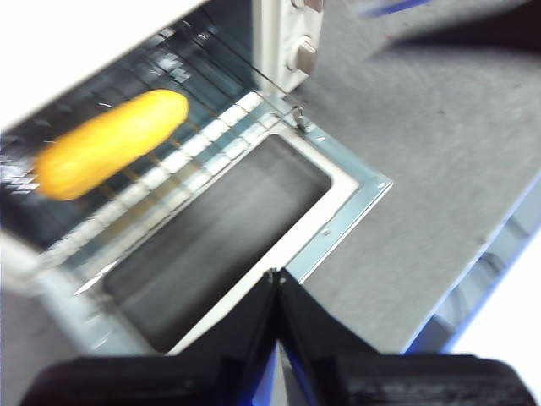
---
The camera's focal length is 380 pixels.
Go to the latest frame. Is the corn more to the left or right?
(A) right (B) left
B
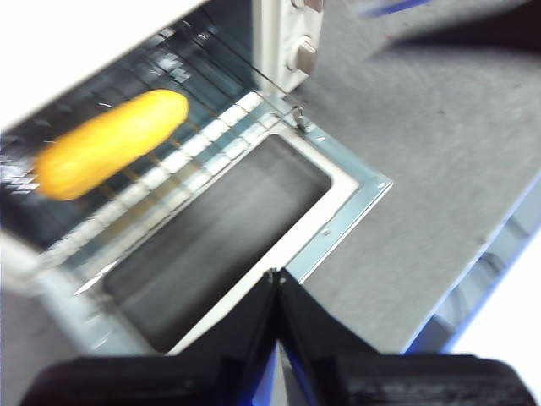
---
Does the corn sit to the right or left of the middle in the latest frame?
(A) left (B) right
A
